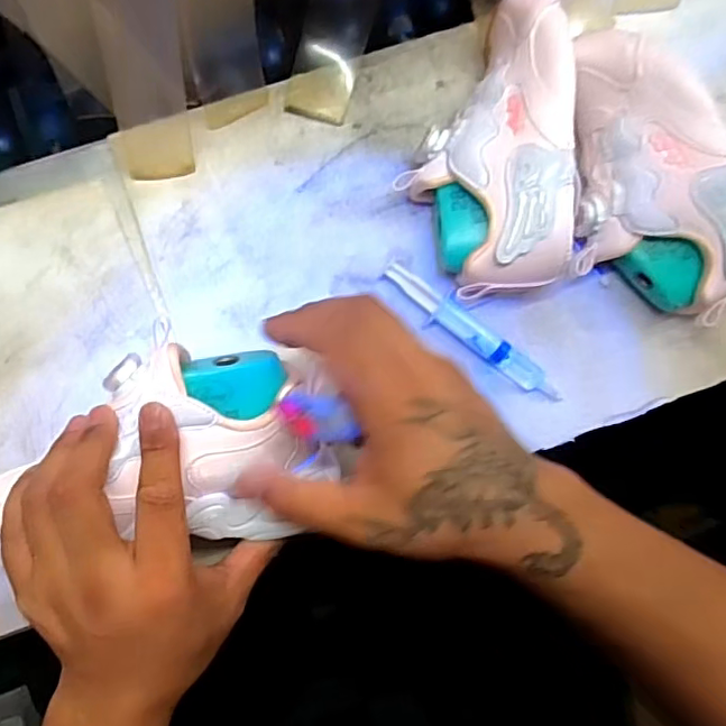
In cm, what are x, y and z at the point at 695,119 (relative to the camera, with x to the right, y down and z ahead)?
(18.5, -13.7, 41.1)

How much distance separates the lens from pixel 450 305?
425 millimetres

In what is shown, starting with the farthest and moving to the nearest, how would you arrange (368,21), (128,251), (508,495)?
(368,21), (128,251), (508,495)

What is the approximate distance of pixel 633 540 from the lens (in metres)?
0.318

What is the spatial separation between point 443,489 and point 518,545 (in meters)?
0.045

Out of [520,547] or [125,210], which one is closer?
[520,547]

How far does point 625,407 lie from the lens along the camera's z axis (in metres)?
0.454

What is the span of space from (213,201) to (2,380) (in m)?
0.183

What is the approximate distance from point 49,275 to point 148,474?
0.184m

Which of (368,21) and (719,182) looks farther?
(368,21)

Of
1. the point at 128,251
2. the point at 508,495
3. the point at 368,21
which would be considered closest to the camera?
the point at 508,495

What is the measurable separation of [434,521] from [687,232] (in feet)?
0.831

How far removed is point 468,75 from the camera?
0.467 m

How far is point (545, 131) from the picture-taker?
0.395 m

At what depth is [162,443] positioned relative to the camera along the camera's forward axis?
28.8 centimetres

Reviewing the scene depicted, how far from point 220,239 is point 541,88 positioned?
0.209 m

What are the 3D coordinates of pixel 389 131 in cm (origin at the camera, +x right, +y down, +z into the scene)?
(1.4, -15.6, 45.4)

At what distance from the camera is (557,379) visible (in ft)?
1.450

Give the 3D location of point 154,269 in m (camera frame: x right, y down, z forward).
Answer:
(-0.140, -0.061, 0.406)

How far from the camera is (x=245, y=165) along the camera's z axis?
429 mm

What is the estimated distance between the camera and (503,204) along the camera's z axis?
39.6 centimetres

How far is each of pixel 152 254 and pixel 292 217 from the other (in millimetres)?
97

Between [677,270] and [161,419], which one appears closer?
[161,419]
